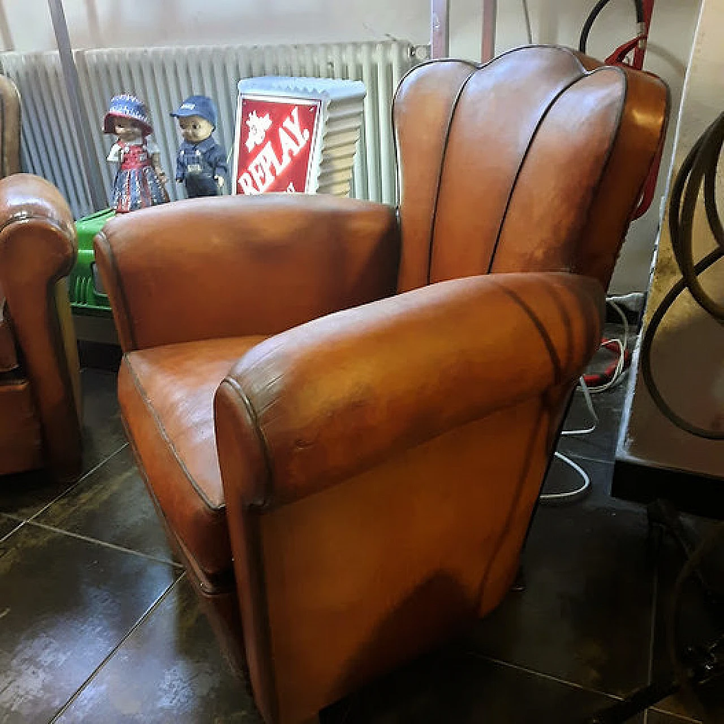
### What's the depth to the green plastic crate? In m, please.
Roughly 2.85 m.

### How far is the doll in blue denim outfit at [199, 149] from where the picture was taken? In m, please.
Roughly 2.82 m.

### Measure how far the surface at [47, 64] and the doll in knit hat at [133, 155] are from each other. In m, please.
Roughly 0.64 m.

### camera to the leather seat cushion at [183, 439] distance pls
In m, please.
Roughly 1.87 m.

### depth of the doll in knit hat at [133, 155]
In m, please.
Roughly 2.86 m.

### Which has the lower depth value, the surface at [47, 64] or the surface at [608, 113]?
The surface at [608, 113].

